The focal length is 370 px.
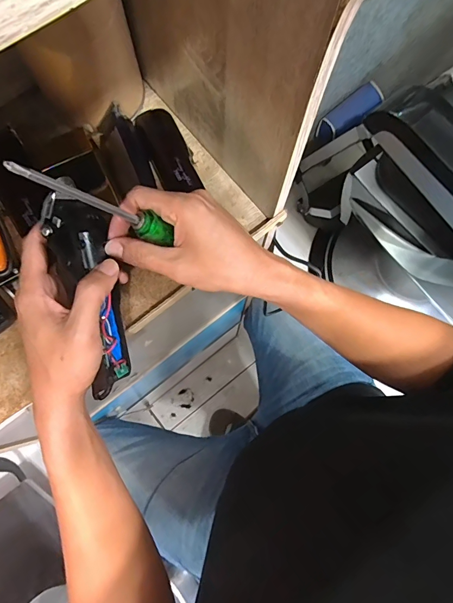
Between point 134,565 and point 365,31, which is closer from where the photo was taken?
point 134,565

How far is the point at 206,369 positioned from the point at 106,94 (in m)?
0.960

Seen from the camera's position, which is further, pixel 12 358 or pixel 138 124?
pixel 138 124

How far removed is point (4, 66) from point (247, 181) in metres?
0.287

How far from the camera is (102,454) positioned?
342 mm

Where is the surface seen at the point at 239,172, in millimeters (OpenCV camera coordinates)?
(13, -132, 379)

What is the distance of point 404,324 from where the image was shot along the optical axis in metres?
0.384

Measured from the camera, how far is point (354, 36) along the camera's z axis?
794mm

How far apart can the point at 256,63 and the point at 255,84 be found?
16 mm

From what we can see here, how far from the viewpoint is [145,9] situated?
320 mm

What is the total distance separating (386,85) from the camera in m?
1.133

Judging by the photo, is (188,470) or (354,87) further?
(354,87)

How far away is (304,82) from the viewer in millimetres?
219

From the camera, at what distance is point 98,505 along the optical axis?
0.324 m

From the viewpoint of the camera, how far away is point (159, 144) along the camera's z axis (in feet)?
1.307

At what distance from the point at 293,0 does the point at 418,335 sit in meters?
0.314

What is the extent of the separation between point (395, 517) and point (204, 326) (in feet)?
1.495

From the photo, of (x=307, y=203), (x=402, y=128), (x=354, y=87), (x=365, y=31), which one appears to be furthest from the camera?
(x=307, y=203)

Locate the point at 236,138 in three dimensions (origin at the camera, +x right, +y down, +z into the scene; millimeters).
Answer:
(9, -148, 335)

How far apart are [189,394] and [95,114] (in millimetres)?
955

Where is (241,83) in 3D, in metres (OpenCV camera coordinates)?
(0.011, -0.162, 0.273)

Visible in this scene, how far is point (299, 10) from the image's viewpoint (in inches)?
7.46

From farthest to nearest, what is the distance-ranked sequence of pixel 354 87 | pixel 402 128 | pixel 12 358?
pixel 354 87, pixel 402 128, pixel 12 358
